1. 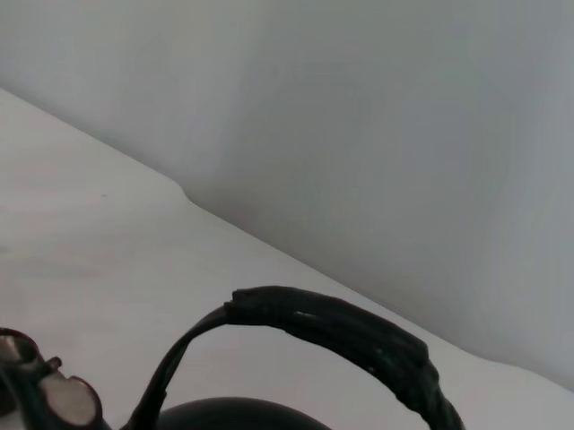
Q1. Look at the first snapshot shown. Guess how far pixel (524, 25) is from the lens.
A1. Approximately 0.402 metres.

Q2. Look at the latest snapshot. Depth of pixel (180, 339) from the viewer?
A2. 0.371 metres from the camera.

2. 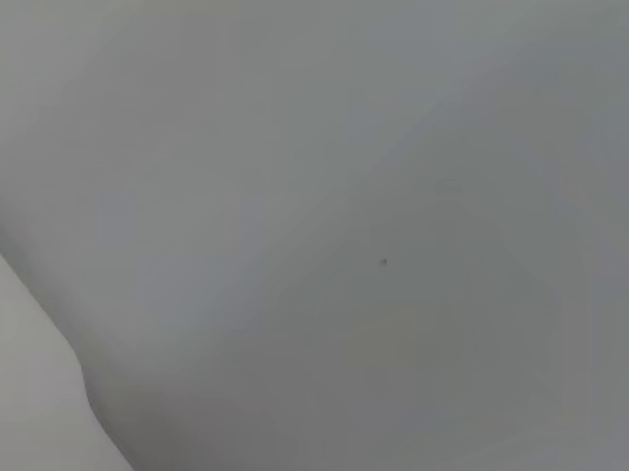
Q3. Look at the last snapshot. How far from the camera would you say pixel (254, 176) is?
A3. I'd estimate 0.528 metres.

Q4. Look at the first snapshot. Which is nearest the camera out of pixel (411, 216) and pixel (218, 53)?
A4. pixel (411, 216)

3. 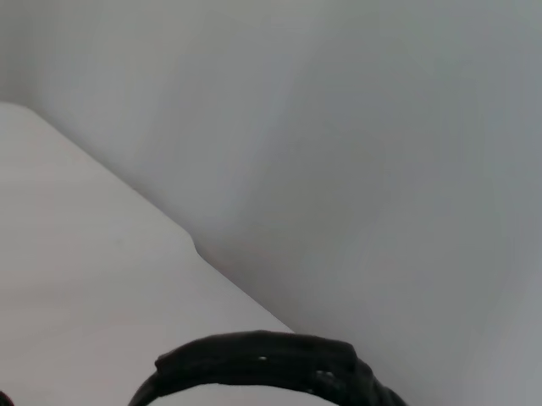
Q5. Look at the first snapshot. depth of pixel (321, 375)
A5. It's 0.384 metres away.

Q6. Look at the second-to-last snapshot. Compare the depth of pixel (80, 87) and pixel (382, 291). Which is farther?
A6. The farther one is pixel (80, 87).

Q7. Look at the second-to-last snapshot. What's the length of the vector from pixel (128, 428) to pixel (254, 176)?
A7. Looks like 0.149 metres.

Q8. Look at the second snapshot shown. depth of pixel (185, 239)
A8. Around 0.539 metres.

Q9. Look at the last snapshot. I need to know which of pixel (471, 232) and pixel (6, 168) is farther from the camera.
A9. Pixel (6, 168) is further away.

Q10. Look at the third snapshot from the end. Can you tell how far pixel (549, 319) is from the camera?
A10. Roughly 0.443 metres.

